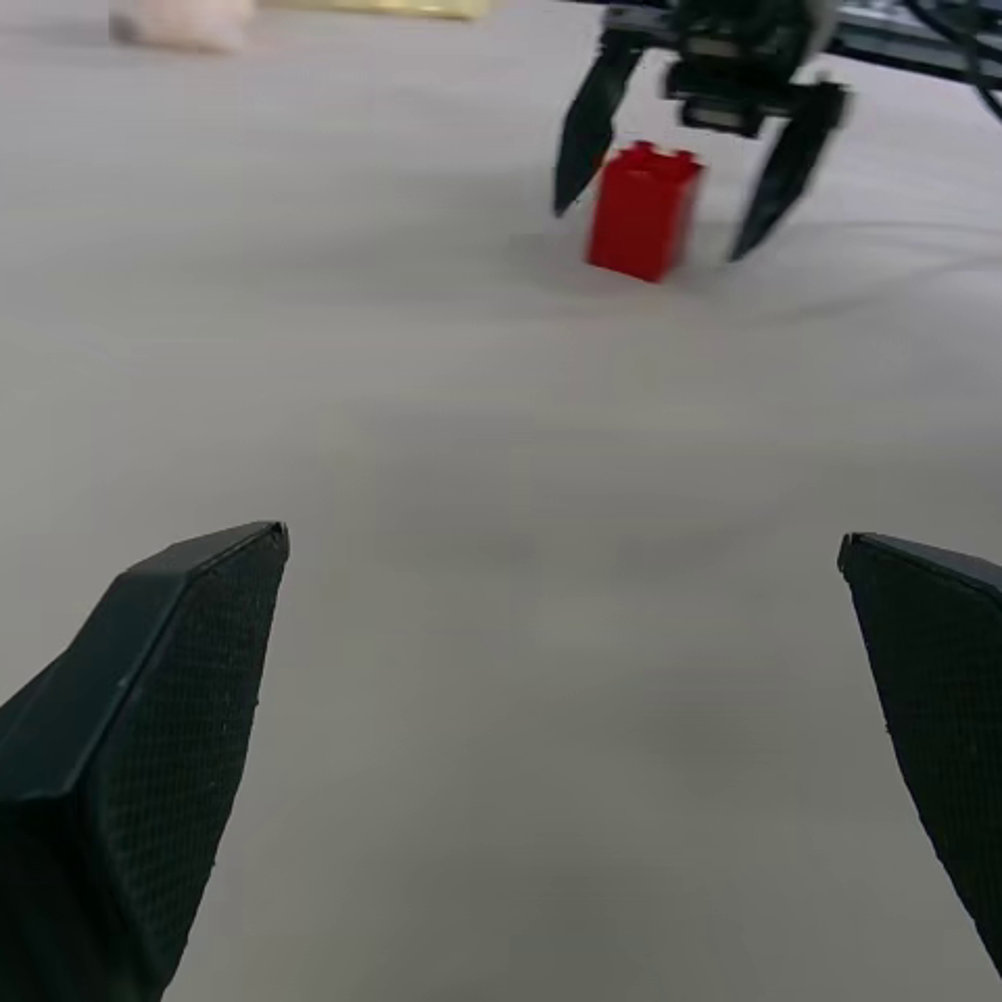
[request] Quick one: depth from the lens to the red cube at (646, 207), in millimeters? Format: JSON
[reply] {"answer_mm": 302}
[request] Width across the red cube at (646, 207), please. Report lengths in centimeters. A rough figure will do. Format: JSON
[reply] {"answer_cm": 4}
